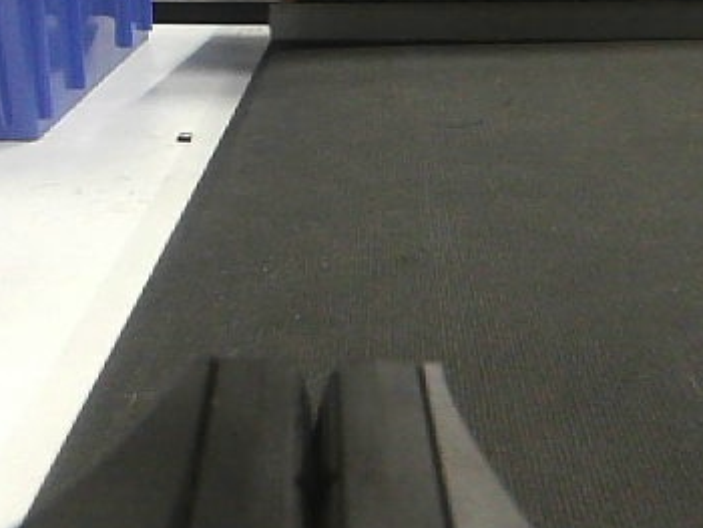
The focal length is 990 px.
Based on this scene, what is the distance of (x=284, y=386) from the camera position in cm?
10.7

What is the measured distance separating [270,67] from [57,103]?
0.26m

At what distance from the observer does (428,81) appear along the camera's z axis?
2.960 ft

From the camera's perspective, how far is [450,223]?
587 millimetres

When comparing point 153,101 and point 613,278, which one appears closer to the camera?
point 613,278

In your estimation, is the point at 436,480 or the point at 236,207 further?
the point at 236,207

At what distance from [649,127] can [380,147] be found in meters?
0.20

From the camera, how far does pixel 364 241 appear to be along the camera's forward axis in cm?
57.1

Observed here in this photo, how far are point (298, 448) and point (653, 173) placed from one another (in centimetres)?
60.7

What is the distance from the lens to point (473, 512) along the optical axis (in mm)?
88

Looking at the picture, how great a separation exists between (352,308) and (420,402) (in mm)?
394

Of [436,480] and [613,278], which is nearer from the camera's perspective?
[436,480]

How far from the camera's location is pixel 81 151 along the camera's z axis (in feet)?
2.56

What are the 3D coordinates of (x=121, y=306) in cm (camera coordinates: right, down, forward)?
(-12.7, 2.3, 54.5)

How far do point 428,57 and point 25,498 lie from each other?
0.67m

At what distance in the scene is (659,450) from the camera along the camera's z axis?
37.4cm

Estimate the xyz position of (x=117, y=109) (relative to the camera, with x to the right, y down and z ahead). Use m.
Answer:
(-0.209, -0.138, 0.873)

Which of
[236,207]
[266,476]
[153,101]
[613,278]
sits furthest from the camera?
[153,101]

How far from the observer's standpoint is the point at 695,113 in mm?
794

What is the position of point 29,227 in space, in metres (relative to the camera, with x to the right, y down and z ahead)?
(-0.206, -0.023, 0.624)

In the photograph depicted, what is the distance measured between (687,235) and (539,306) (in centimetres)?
13.0

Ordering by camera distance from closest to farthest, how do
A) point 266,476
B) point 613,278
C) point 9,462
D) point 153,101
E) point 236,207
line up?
point 266,476, point 9,462, point 613,278, point 236,207, point 153,101

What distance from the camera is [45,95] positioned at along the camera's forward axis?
2.682ft
